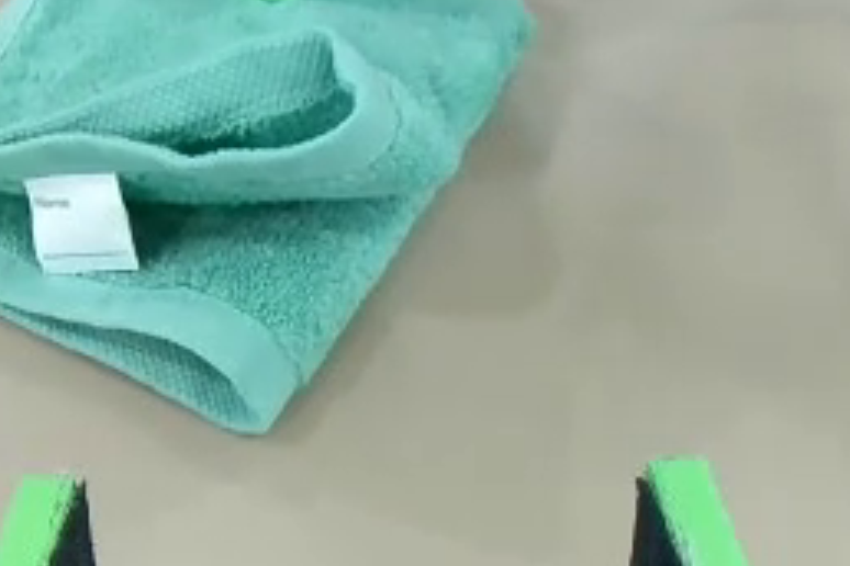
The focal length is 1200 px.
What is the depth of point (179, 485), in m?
0.316
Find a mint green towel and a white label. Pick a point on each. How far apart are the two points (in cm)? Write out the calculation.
Mint green towel: at (281, 136), depth: about 36.4 cm
White label: at (77, 212), depth: about 34.1 cm
Gap across the image: about 6.2 cm
Depth gap = 36.4 - 34.1 = 2.3 cm
Total distance = sqrt(gap across the image^2 + depth gap^2) = sqrt(6.2^2 + 2.3^2) = 6.6 cm
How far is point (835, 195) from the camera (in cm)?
39.3
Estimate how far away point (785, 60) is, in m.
0.433
